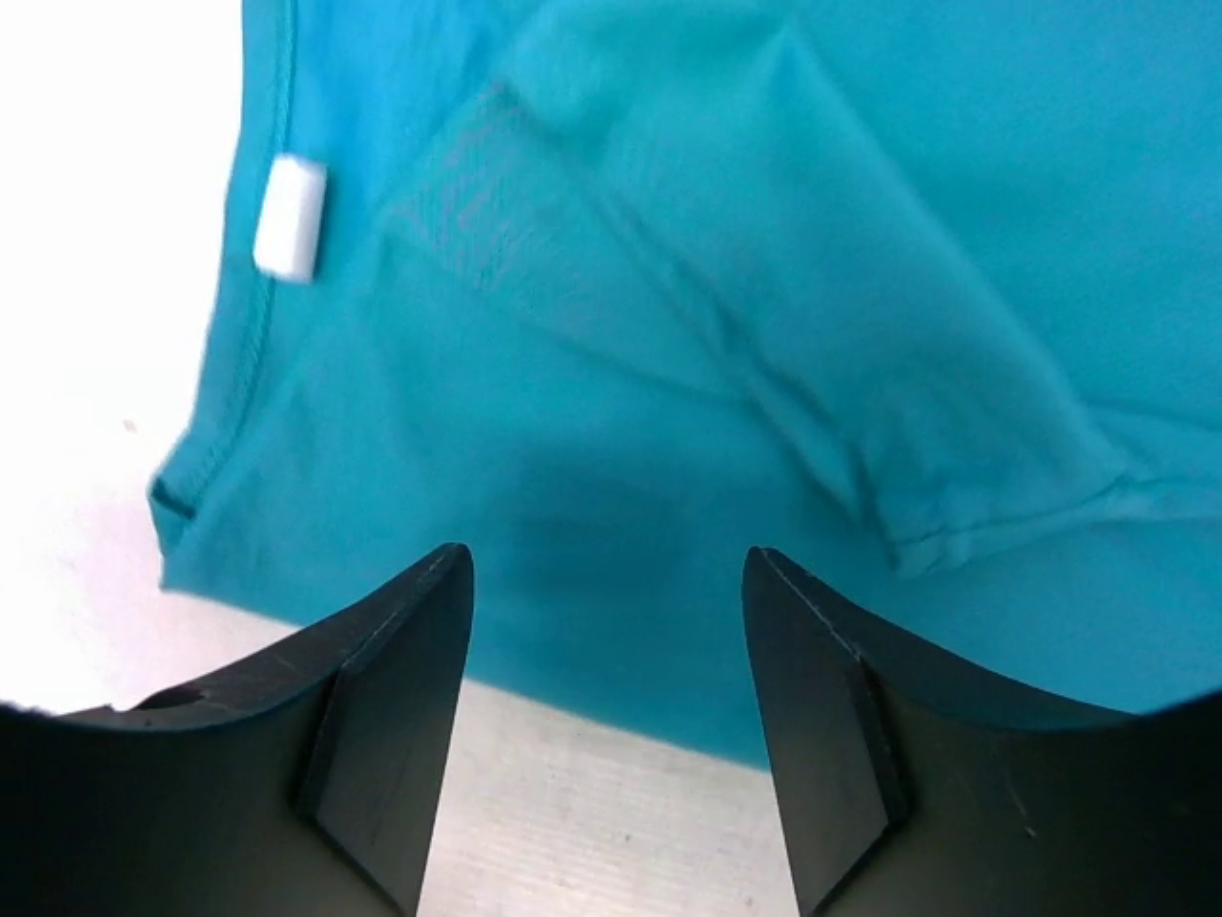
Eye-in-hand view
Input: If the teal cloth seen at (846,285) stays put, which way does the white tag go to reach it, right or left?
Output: right
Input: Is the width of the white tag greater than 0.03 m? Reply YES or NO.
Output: NO
